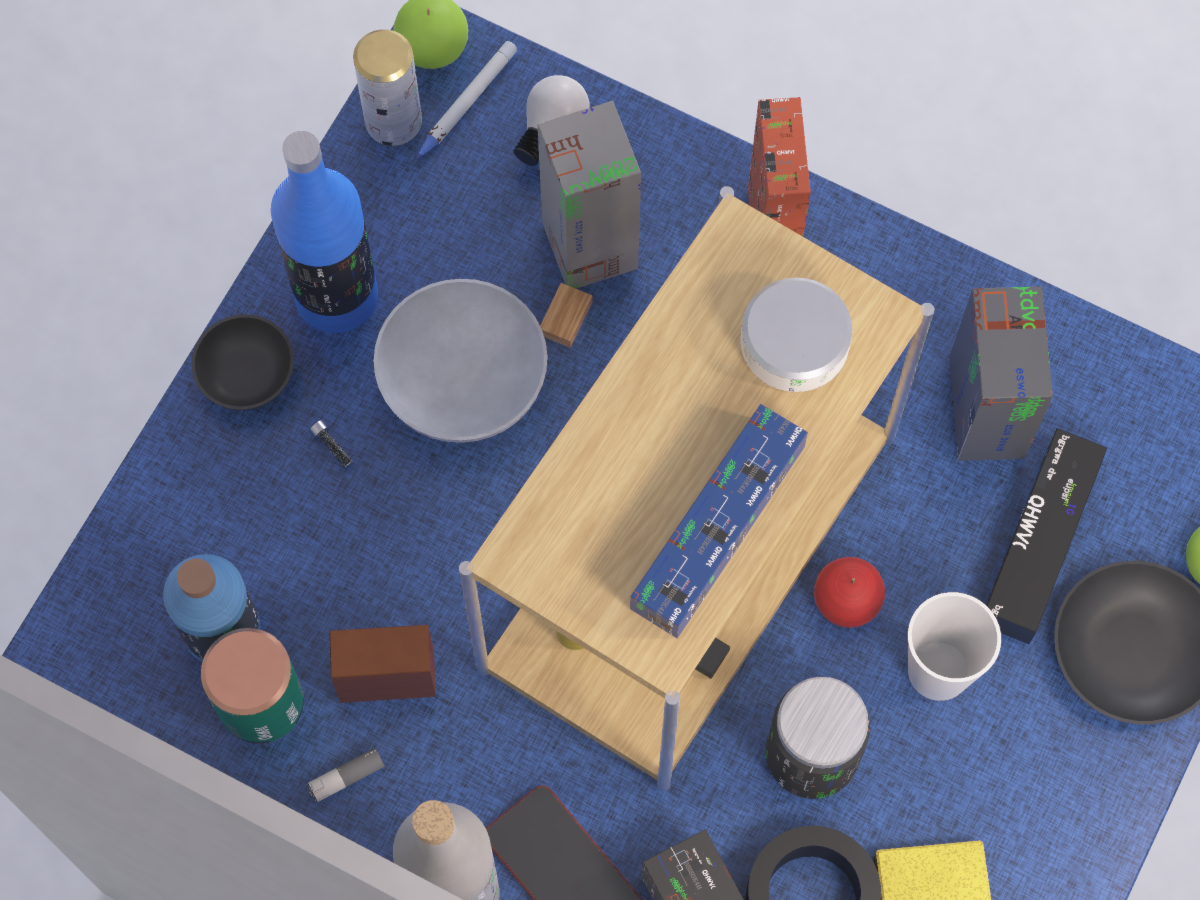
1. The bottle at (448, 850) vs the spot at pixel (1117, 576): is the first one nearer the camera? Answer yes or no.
yes
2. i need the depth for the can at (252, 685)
Approximately 217 centimetres.
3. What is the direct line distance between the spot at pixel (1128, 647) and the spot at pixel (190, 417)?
85 centimetres or so.
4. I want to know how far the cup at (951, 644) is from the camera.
Roughly 228 centimetres from the viewpoint.
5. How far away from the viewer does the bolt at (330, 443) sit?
That's 234 centimetres.
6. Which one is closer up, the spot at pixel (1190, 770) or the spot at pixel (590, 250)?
That's the spot at pixel (590, 250).
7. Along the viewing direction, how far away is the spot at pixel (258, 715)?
It's about 217 centimetres away.
